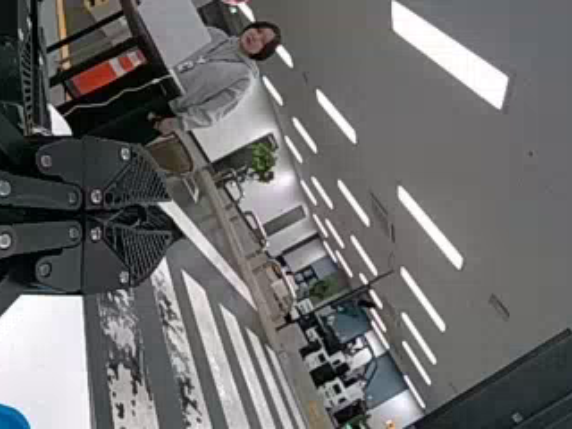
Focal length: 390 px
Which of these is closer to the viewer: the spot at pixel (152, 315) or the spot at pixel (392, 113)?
spot at pixel (152, 315)
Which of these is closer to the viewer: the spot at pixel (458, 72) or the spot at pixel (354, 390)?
spot at pixel (458, 72)
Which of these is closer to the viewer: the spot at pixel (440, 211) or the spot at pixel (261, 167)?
spot at pixel (440, 211)
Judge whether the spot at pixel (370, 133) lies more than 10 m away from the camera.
No
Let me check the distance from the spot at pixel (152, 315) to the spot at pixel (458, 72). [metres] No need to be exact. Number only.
2.7
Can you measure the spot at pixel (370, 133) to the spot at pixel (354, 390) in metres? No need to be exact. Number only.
6.4
